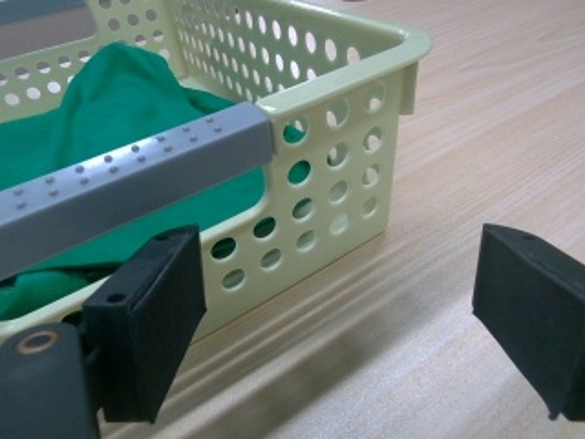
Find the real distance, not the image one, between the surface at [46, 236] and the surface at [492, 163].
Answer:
~199 mm
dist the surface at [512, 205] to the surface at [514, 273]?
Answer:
~112 mm
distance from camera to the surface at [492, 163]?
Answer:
~203 mm
